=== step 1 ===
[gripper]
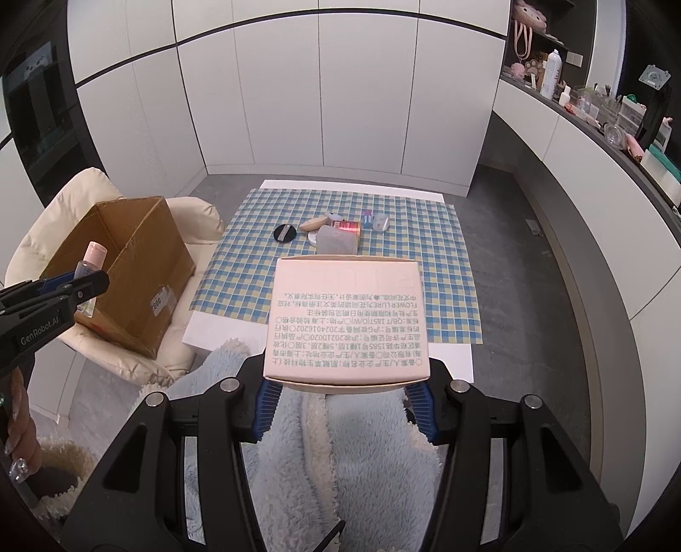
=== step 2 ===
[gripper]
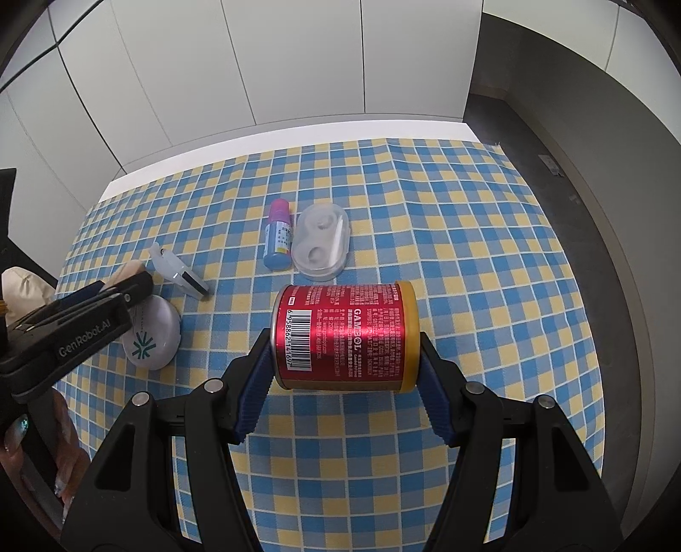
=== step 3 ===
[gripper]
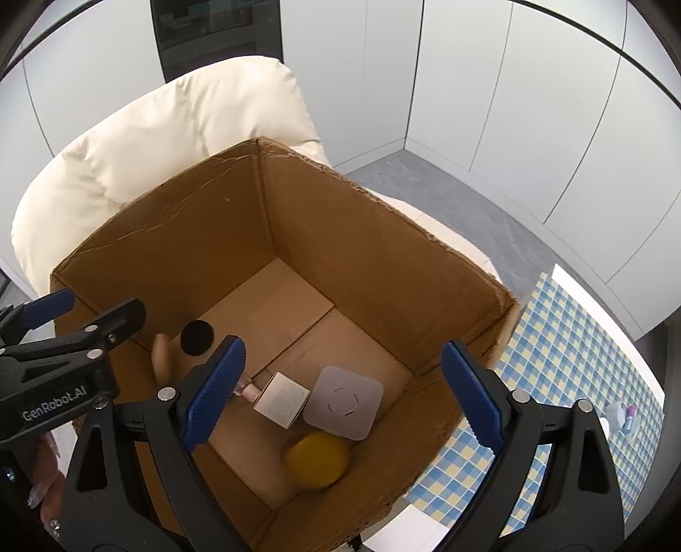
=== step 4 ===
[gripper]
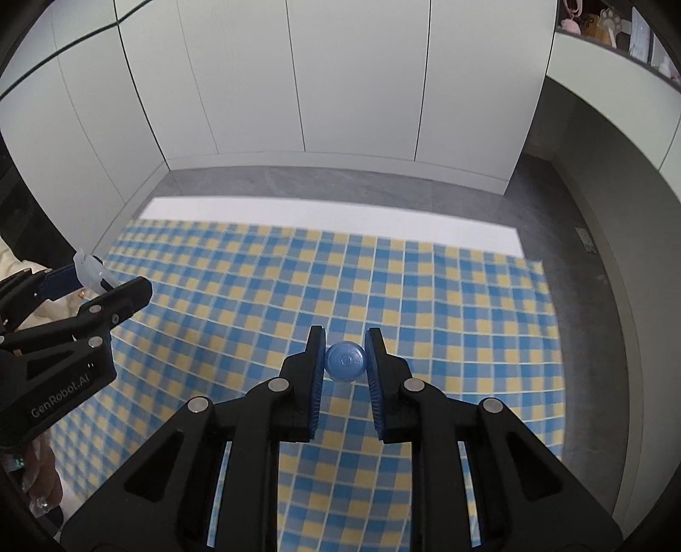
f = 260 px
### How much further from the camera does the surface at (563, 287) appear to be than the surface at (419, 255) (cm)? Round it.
46

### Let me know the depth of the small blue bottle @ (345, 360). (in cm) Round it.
12

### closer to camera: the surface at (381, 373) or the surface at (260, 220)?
surface at (381, 373)

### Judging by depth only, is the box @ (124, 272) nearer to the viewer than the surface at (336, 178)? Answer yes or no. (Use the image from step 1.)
Yes.

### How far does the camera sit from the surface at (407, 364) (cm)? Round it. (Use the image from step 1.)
7

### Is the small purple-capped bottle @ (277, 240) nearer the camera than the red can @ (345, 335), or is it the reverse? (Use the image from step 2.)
red can

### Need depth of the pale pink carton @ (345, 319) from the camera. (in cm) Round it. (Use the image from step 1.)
8

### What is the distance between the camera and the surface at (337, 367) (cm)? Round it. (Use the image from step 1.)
7

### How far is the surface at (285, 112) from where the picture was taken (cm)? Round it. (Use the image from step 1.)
125

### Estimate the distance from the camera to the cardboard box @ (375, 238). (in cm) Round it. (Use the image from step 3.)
22

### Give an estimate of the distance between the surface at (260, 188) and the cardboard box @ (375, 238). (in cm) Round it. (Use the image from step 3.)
17

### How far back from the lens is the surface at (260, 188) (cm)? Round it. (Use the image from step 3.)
30

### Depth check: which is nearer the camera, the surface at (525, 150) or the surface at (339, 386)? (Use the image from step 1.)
surface at (339, 386)

